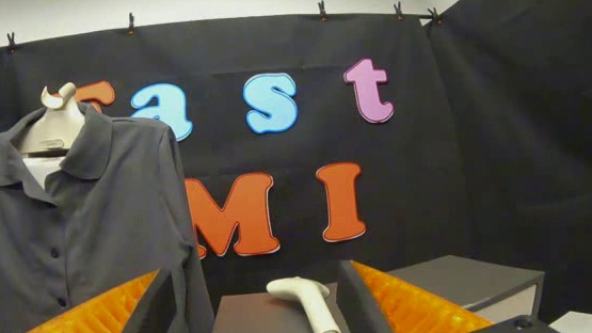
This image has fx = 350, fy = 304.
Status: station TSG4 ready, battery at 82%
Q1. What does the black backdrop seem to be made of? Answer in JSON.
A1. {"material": "fabric"}

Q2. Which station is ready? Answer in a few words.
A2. Station TSG4

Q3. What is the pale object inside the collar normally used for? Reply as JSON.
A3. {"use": "hanging clothes"}

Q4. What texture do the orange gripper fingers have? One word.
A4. Ribbed

Q5. depth of the shirt at (83, 234)
Answer in mm. Number only.
A5. 471

Q6. Camera-to-surface at (429, 34) range? Answer in mm. Number only.
A6. 1600

